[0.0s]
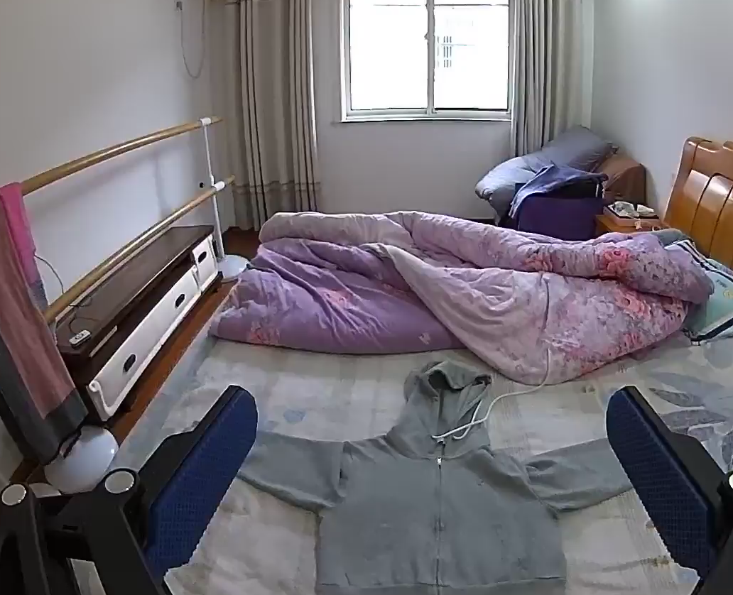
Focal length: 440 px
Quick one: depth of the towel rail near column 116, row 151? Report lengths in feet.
5.7 feet.
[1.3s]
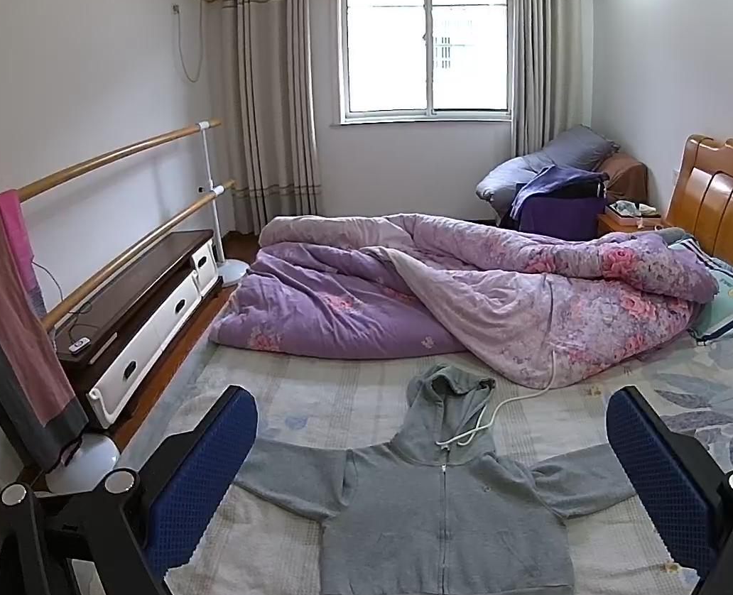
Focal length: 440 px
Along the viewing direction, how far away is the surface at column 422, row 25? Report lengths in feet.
9.9 feet.
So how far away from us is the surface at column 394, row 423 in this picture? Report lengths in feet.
3.4 feet.
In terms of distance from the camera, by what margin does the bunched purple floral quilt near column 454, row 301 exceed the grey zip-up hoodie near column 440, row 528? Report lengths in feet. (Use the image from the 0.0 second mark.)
1.7 feet.
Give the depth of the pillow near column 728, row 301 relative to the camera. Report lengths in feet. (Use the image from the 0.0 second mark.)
3.8 feet.
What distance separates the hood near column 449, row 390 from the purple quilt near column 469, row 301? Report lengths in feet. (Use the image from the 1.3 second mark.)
1.0 feet.
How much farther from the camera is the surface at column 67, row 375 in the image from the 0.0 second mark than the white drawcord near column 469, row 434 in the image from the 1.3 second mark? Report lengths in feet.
1.3 feet.
